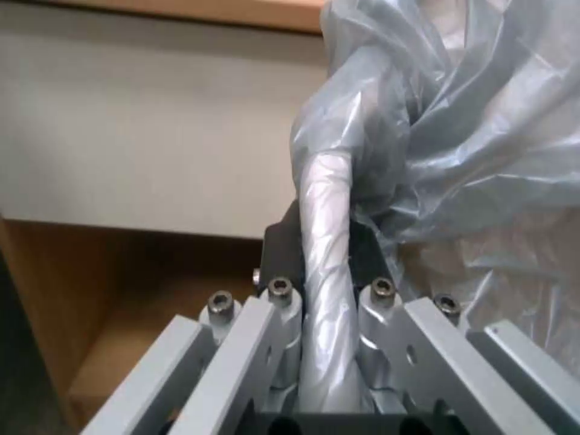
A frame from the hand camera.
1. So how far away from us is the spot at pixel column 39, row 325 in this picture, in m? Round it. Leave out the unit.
0.33
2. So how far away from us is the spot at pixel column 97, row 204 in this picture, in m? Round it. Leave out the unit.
0.27
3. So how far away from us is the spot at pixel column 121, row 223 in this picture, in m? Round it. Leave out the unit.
0.28
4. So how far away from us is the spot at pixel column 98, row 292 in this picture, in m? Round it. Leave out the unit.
0.44
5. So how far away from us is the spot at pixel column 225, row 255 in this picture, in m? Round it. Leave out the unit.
0.61
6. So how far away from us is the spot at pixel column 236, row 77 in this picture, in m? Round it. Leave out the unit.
0.23
